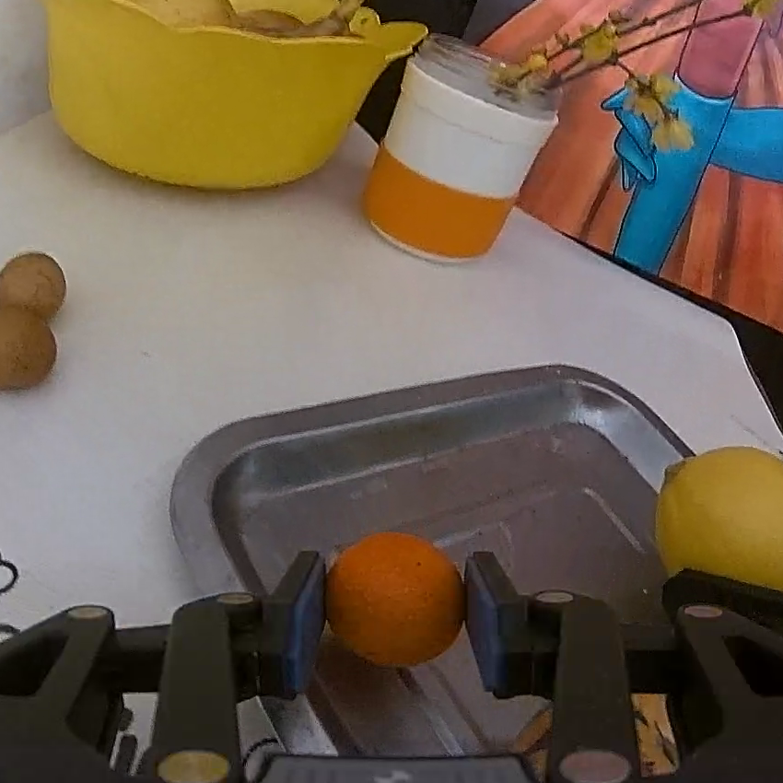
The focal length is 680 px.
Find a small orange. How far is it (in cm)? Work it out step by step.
Pixel: (396, 595)
Endpoints: (395, 532), (395, 666)
Size in pixels = 666 - 532 = 134 px
Physical size ~ 3.0 cm
Distance from the camera = focal length * physical size / size in pixels = 680 * 3.0 / 134 = 15.2 cm
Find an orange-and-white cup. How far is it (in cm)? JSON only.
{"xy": [462, 142], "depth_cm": 30.8}
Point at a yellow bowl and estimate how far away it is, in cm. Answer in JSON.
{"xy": [216, 109], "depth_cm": 27.1}
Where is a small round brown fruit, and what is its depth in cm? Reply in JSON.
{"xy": [12, 345], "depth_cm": 18.3}
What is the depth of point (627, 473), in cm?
26.3
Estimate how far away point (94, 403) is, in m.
0.202
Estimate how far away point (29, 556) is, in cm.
15.4
